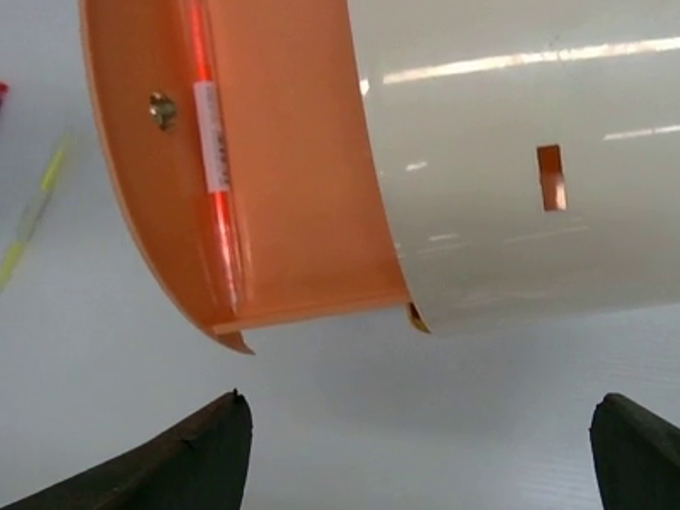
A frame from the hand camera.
Q: What is the depth value of the spot at pixel column 380, row 115?
A: approximately 218 mm
Q: Is the distance from the camera to the spot at pixel column 636, row 376 smaller than the distance from the camera to the spot at pixel column 484, row 115? Write 1 for yes and 0 for no.
A: 0
Q: Find the depth of the spot at pixel column 670, row 178.
A: approximately 204 mm
